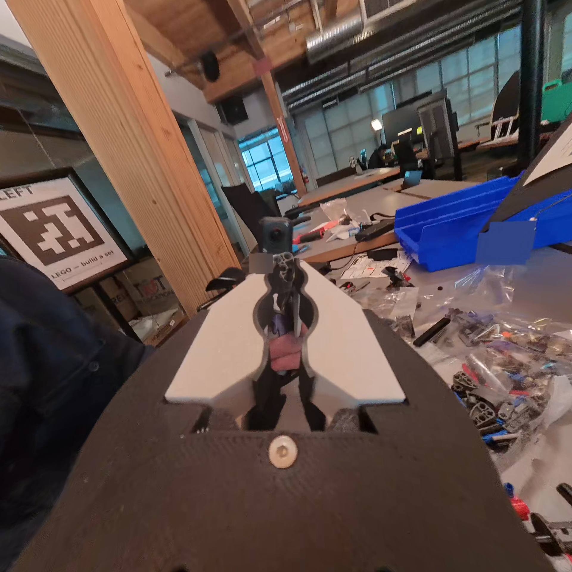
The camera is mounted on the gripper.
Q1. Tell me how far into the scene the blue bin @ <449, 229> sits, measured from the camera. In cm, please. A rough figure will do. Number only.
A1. 44

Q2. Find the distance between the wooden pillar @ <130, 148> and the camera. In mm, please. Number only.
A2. 591

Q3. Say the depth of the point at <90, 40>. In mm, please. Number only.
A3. 509

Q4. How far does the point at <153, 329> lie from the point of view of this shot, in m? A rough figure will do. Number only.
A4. 2.23

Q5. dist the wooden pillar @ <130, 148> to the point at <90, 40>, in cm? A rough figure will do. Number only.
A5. 20

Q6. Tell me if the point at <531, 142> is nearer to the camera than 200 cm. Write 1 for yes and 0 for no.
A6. 1

